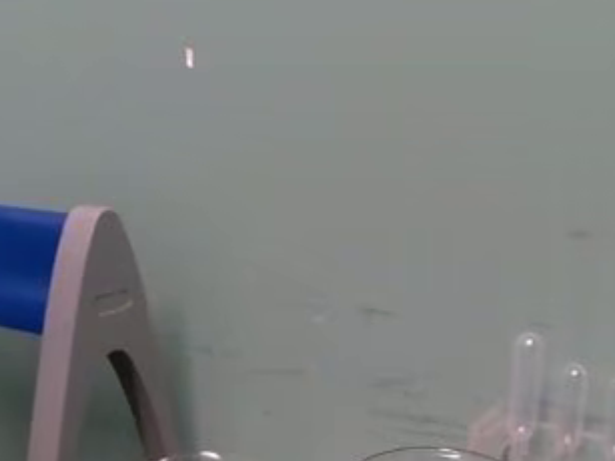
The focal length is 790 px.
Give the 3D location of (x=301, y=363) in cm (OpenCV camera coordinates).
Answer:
(-0.3, 8.2, 48.3)

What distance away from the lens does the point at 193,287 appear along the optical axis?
52.2cm

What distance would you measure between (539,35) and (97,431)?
410mm

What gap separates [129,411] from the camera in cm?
56.2

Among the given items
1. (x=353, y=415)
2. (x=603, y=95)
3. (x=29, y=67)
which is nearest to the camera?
(x=603, y=95)

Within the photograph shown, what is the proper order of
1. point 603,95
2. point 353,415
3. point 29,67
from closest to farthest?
1. point 603,95
2. point 353,415
3. point 29,67

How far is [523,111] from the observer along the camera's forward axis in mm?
397

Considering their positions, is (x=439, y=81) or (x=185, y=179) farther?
(x=185, y=179)

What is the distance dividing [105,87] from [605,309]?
13.70 inches

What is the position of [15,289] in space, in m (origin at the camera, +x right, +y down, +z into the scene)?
(-0.161, 0.034, 0.456)

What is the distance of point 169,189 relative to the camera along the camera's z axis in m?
0.524

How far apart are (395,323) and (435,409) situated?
5.4cm

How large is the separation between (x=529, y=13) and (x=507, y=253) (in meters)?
0.120

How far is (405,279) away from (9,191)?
0.319m

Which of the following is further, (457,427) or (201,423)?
(201,423)

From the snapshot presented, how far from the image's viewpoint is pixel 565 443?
0.380m

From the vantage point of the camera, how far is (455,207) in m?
0.421

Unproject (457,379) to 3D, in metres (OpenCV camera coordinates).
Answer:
(0.084, 0.083, 0.429)

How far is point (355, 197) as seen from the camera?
17.83 inches

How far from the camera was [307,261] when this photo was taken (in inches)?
18.68

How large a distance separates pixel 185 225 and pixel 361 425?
17.1 cm

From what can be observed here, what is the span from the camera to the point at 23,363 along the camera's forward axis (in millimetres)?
621

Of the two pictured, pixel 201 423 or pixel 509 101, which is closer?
pixel 509 101
